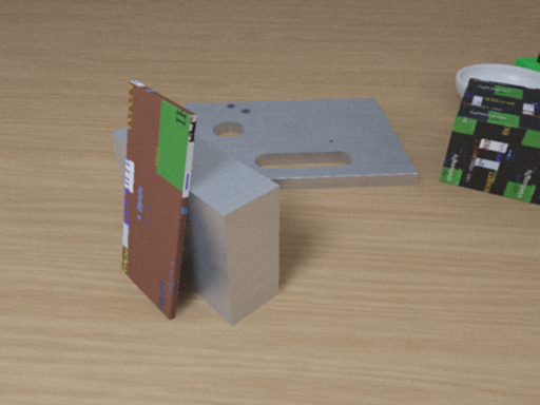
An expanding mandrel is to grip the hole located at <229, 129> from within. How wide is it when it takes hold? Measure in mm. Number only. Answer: 33
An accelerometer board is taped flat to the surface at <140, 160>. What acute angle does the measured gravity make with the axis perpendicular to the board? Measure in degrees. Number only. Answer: 76
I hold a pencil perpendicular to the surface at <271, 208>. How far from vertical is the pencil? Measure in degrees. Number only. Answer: 90
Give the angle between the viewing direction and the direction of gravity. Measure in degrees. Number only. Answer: 53
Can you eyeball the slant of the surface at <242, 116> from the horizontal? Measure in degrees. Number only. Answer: 6
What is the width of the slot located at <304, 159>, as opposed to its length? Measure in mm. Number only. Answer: 26
